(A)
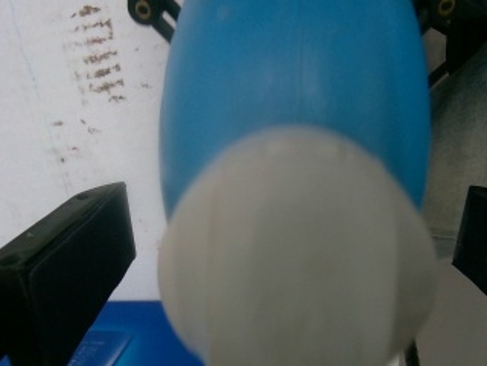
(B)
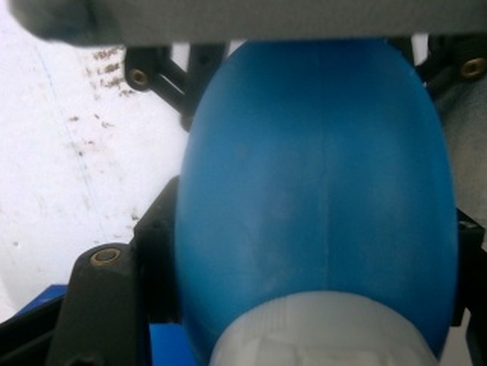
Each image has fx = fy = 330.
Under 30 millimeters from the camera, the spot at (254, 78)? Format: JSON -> {"answer": false}
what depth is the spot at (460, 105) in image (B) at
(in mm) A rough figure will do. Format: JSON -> {"answer_mm": 348}
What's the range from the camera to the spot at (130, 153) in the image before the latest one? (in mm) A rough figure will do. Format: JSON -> {"answer_mm": 284}
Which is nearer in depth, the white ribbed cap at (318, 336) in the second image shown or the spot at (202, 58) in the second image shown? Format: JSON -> {"answer": "white ribbed cap at (318, 336) in the second image shown"}
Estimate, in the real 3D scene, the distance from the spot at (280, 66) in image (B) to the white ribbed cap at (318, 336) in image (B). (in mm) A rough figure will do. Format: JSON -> {"answer_mm": 51}
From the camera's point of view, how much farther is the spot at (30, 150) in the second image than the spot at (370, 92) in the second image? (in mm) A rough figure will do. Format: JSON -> {"answer_mm": 252}
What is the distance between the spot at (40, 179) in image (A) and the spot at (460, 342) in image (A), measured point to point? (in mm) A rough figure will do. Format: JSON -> {"answer_mm": 1270}
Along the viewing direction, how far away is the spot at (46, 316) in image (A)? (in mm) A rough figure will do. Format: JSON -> {"answer_mm": 64}
